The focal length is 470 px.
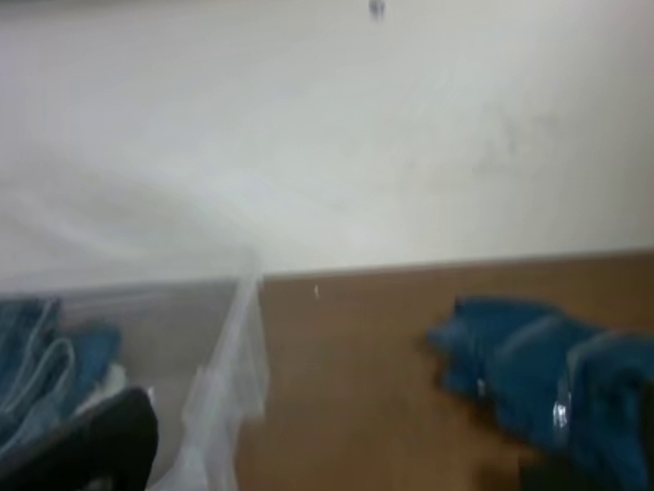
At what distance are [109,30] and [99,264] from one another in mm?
329

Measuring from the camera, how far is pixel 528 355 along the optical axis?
1.202 feet

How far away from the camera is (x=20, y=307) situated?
1.477 feet

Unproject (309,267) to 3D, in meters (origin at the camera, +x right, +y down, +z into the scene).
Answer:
(-0.024, 0.032, 0.683)

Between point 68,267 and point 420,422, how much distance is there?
0.582 meters

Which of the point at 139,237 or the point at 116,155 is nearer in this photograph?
the point at 116,155

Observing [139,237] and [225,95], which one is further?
[139,237]

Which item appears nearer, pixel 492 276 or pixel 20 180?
pixel 492 276

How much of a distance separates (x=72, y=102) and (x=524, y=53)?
0.559m

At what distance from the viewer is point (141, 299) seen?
465 mm

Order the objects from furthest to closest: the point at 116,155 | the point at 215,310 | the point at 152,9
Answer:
1. the point at 116,155
2. the point at 152,9
3. the point at 215,310

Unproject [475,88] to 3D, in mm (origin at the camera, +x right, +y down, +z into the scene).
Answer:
(180, -190, 543)

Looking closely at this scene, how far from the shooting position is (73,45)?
58.5 cm

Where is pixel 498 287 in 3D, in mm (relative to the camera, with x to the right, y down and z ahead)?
(219, 54, 574)

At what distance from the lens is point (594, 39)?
19.73 inches

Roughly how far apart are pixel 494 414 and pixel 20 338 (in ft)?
1.364

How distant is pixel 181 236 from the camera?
684 millimetres

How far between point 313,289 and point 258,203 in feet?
0.454

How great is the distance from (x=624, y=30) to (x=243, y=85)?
451 mm

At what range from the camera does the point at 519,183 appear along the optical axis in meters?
0.588

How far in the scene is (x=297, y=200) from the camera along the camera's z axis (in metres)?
0.637

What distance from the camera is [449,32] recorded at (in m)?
0.520

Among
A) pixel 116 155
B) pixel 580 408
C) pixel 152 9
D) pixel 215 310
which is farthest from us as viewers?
pixel 116 155
